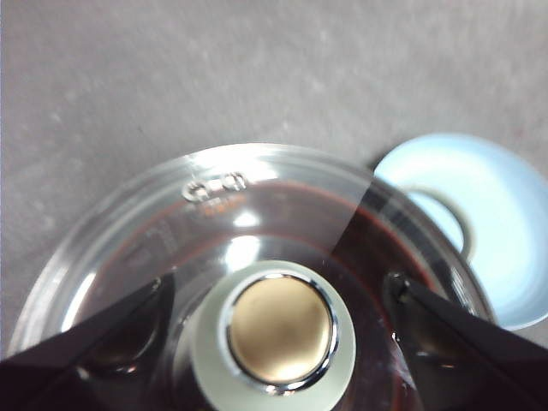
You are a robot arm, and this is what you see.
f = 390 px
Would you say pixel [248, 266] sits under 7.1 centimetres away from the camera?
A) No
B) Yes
A
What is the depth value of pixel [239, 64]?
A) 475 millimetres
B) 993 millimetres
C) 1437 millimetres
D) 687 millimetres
A
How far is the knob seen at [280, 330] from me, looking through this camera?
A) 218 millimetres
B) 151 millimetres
B
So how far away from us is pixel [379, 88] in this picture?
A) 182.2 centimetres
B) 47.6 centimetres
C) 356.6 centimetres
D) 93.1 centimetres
B
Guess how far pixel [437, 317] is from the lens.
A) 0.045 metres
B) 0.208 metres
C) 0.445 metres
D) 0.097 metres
D
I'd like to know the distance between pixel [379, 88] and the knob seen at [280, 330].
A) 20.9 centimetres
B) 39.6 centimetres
B
